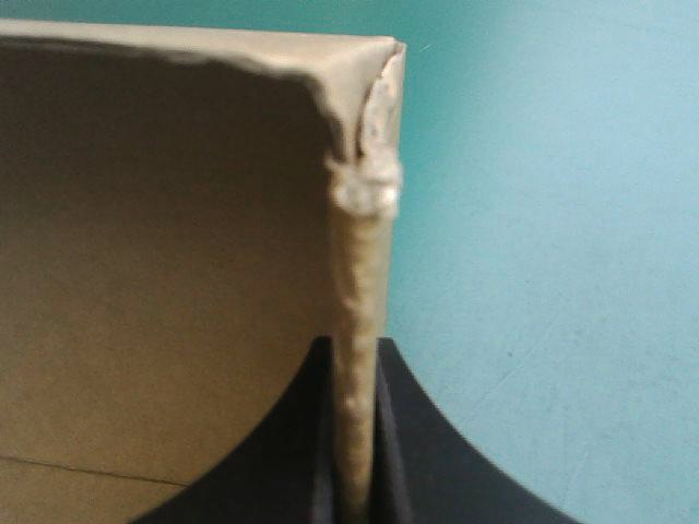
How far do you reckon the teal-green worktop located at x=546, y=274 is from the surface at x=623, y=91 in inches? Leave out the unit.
5

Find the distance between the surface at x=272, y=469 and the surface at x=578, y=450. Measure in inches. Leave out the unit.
7

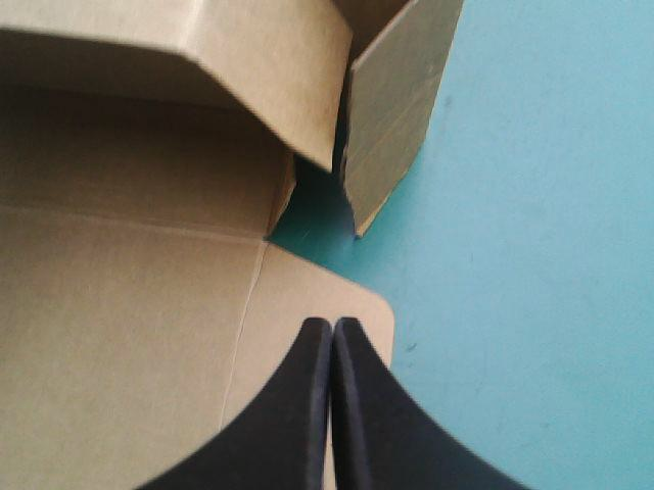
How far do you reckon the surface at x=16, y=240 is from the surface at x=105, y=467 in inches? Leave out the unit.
7

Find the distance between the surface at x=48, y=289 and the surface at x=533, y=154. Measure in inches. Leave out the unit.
14

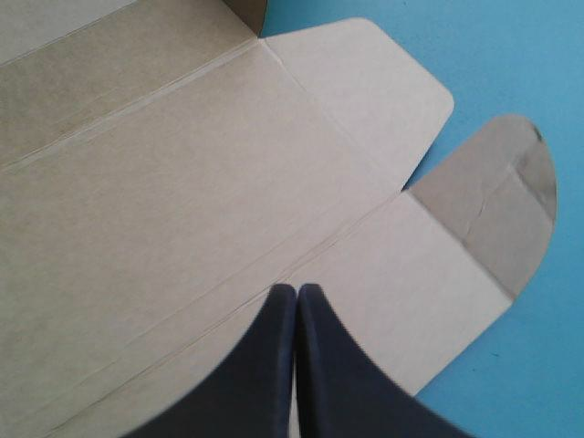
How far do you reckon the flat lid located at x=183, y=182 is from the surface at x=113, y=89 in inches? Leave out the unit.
4

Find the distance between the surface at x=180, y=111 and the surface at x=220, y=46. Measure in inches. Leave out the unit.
3

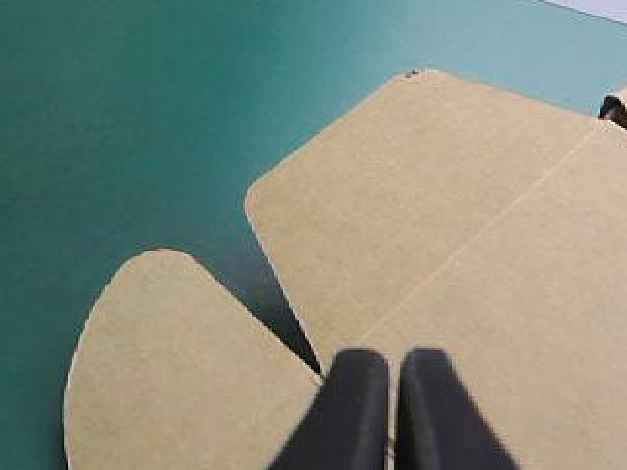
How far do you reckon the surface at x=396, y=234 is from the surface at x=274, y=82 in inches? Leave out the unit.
8

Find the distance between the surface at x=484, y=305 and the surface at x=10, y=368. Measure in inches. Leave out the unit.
8

